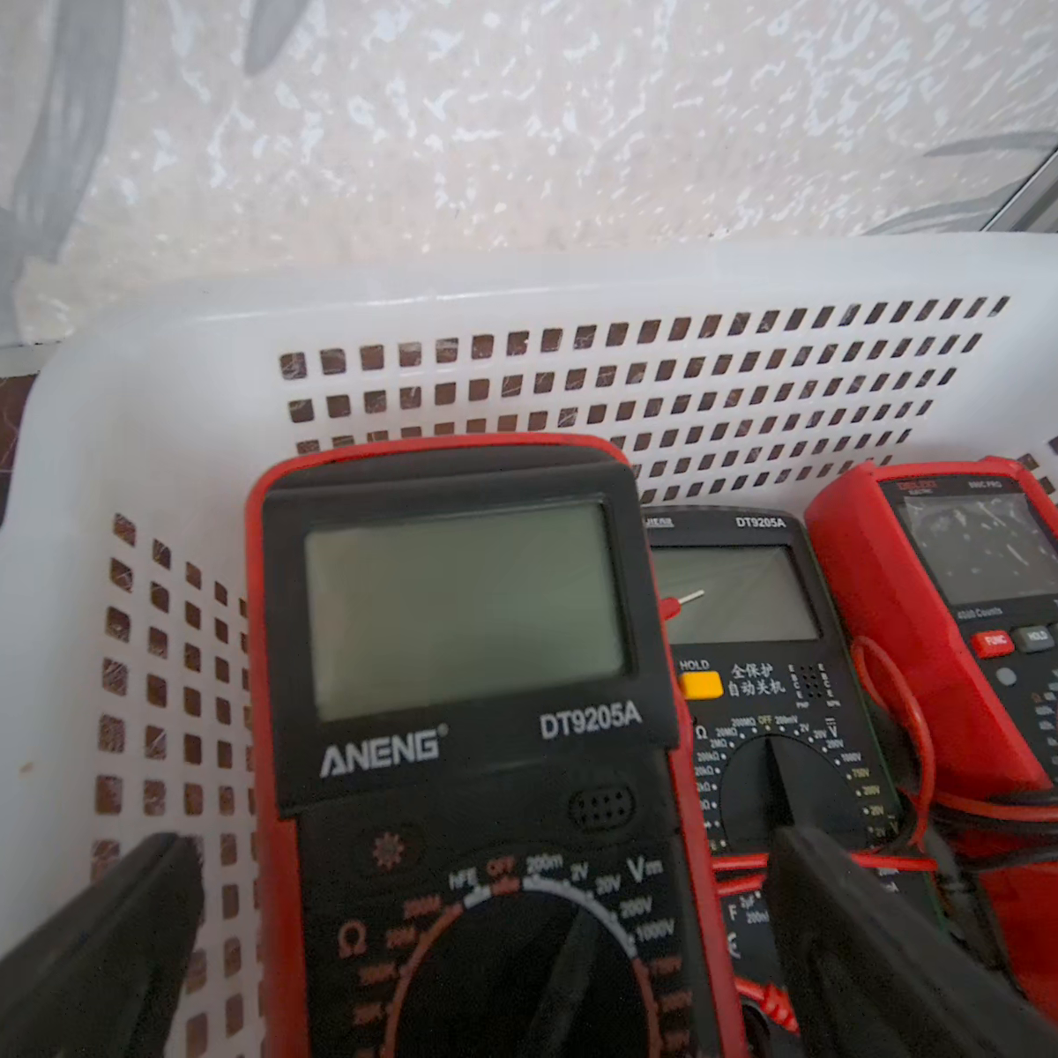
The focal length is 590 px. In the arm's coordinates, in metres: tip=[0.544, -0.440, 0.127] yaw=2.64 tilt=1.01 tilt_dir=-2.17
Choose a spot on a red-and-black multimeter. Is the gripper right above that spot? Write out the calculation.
Red-and-black multimeter: at (494, 909)
Going straight down, the gripper lands at: (472, 864)
Gap right in the picture ≈ 0.004 m
Gap up in the picture ≈ -0.006 m
Picture right, in the arm's axes = (cos(yaw), sin(yaw)) = (cos(2.64), sin(2.64)) = (-0.877, 0.481)
Picture up, in the arm's axes = (-sin(yaw), cos(yaw)) = (-0.481, -0.877)
Move = gap right × picture right + gap up × picture up = 0.004 × (-0.877, 0.481) + (-0.006) × (-0.481, -0.877) = (-0.001, 0.007) m
New position = tip + move = (0.544, -0.440) + (-0.001, 0.007) = (0.543, -0.433) m
Length of the move = √((-0.001)² + 0.007²) = 0.007 m
Lined up (within 0.02 m)? 0.007 < 0.02, so yes
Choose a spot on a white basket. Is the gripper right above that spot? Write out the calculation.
White basket: at (758, 361)
Going straight down, the gripper lands at: (472, 864)
Gap right in the picture ≈ 0.099 m
Gap up in the picture ≈ 0.141 m
Picture right, in the arm's axes = (cos(yaw), sin(yaw)) = (cos(2.64), sin(2.64)) = (-0.877, 0.481)
Picture up, in the arm's axes = (-sin(yaw), cos(yaw)) = (-0.481, -0.877)
Move = gap right × picture right + gap up × picture up = 0.099 × (-0.877, 0.481) + 0.141 × (-0.481, -0.877) = (-0.155, -0.076) m
New position = tip + move = (0.544, -0.440) + (-0.155, -0.076) = (0.389, -0.516) m
Length of the move = √((-0.155)² + (-0.076)²) = 0.173 m
Lined up (within 0.02 m)? 0.173 ≥ 0.02, so no
